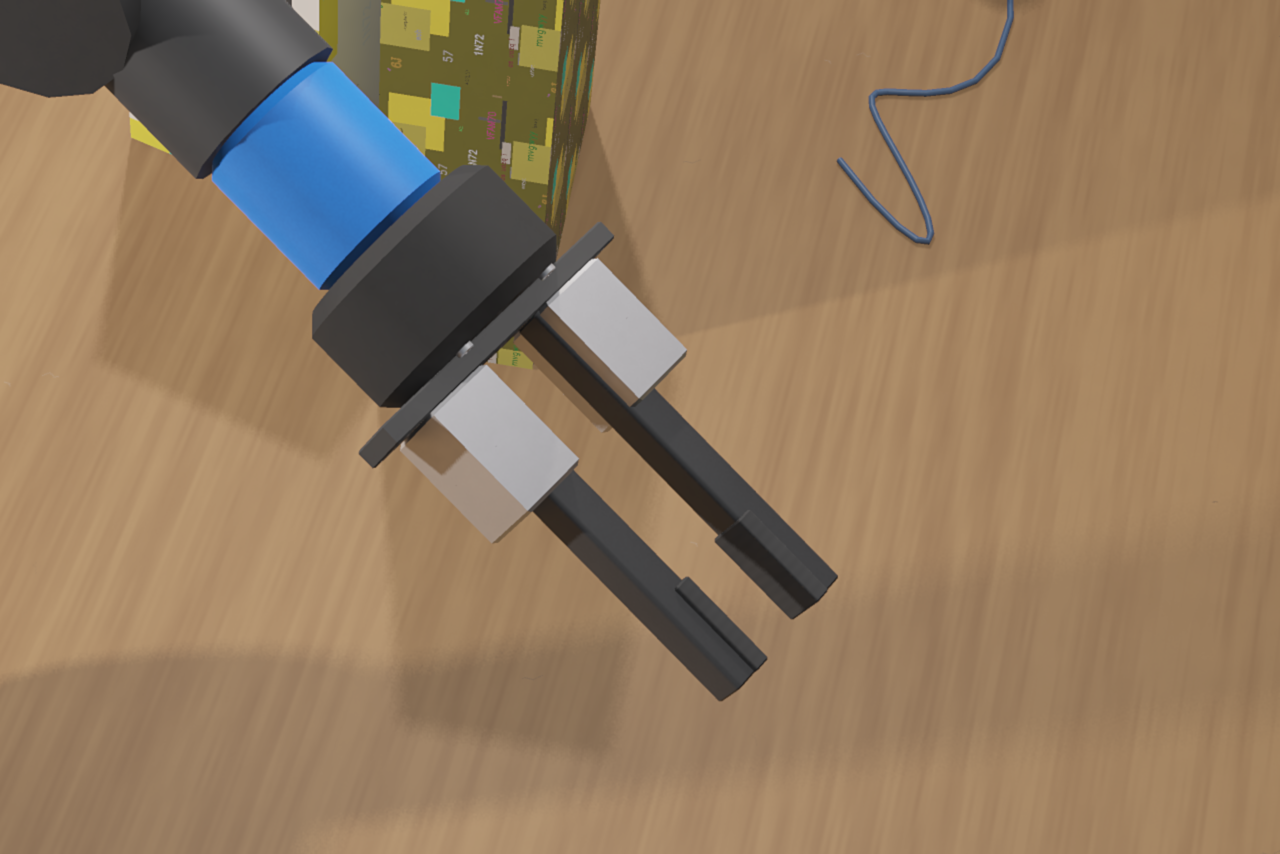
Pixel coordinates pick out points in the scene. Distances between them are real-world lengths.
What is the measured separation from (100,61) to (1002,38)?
2.270 ft

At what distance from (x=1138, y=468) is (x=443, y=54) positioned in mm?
333

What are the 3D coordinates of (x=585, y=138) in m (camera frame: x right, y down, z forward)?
(-0.023, -0.124, 1.345)

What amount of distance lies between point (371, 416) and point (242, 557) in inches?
3.35

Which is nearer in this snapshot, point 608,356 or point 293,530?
point 608,356

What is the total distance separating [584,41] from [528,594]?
0.743ft

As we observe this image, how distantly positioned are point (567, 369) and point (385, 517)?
41.1cm

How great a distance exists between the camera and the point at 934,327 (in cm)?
129.2

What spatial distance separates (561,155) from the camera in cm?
122.5

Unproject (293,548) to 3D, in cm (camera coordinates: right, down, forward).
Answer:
(-13.2, 4.6, 119.5)

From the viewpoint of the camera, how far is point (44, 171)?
1.307 metres

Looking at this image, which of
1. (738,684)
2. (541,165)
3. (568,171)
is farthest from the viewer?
(568,171)

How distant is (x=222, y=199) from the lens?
51.39 inches

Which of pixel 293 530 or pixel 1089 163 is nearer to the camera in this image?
pixel 293 530

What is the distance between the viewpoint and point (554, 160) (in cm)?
119.0

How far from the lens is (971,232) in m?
1.328

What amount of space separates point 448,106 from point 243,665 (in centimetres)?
22.0

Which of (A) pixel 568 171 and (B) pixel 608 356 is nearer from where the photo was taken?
(B) pixel 608 356

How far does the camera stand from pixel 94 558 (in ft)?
3.885

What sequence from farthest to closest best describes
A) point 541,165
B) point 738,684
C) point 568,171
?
point 568,171 → point 541,165 → point 738,684

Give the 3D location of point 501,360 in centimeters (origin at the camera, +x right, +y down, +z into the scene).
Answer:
(-5.6, -2.7, 125.8)

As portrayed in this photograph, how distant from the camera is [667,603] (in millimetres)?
785

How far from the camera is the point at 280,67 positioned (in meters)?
0.776
